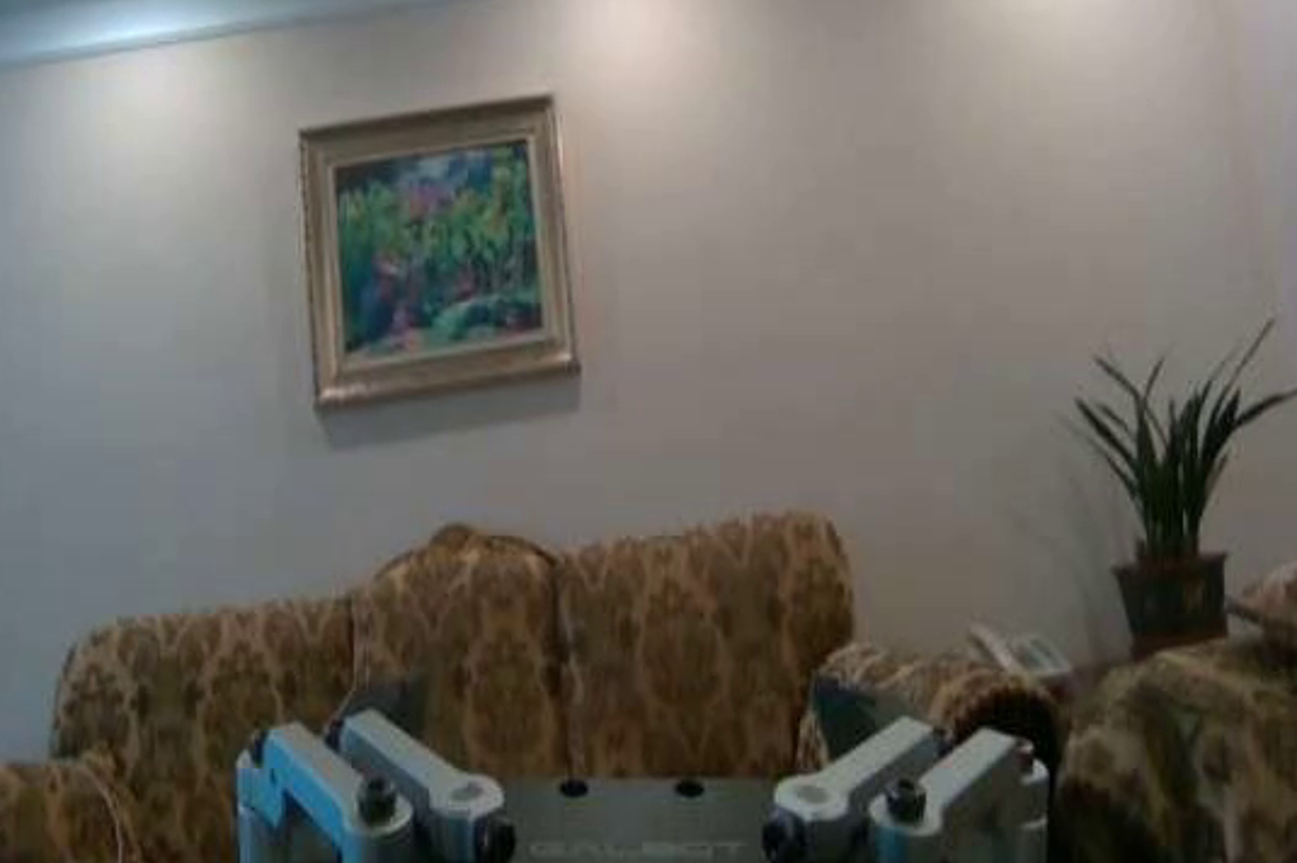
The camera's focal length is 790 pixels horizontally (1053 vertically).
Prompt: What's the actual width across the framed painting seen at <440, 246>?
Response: Somewhere near 77.2 cm.

